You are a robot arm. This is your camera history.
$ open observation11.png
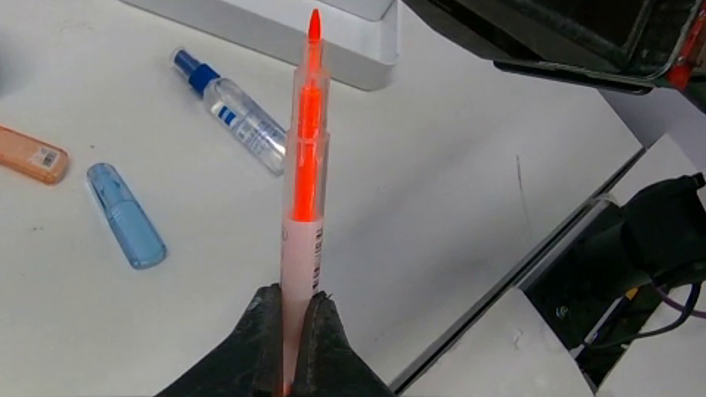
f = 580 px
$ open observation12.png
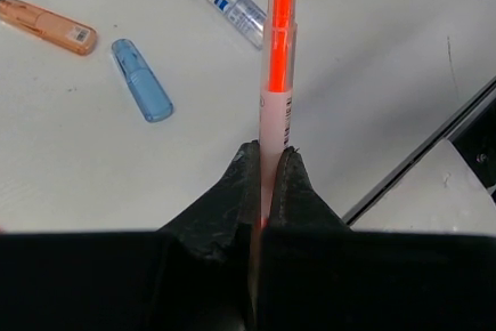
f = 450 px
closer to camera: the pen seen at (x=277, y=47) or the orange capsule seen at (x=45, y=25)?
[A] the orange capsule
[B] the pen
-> [B] the pen
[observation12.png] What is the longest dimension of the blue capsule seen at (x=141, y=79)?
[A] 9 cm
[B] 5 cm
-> [A] 9 cm
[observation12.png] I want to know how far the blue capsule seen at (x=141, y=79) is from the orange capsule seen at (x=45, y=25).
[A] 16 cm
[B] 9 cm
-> [B] 9 cm
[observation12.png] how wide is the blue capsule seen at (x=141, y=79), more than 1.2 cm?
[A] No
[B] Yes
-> [B] Yes
